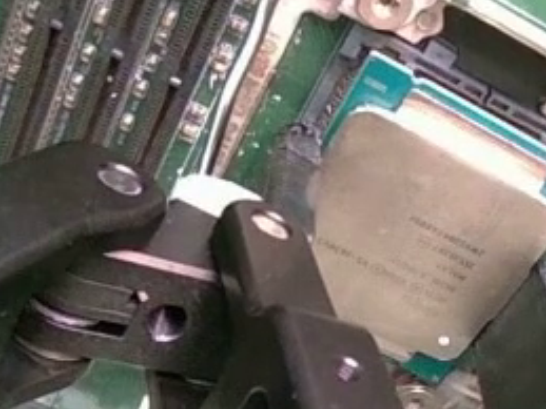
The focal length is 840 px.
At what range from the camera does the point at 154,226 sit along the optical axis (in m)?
0.112

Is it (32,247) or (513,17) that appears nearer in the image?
(32,247)

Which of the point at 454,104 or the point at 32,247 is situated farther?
the point at 454,104

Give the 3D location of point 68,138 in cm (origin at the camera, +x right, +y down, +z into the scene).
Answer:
(-3.5, -1.1, 15.0)

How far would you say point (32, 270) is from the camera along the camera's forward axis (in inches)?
3.58

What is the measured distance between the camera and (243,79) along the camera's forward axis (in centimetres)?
14.5

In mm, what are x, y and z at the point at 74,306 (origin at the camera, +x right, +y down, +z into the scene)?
(-24, 13, 105)

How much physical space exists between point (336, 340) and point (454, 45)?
6.8 centimetres

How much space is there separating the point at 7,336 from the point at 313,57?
71mm

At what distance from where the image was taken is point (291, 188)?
0.440 feet

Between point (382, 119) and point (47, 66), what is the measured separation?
0.056 meters

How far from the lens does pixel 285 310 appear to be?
9.0 cm

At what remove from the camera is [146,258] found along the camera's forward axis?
10.8 cm

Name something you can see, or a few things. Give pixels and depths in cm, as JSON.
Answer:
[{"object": "cpu", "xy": [441, 216], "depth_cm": 14.4}]

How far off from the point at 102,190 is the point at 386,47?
5.7cm

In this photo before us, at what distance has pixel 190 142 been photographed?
5.95 inches

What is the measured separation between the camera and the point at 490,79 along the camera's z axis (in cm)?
14.0

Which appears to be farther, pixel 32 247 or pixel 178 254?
pixel 178 254
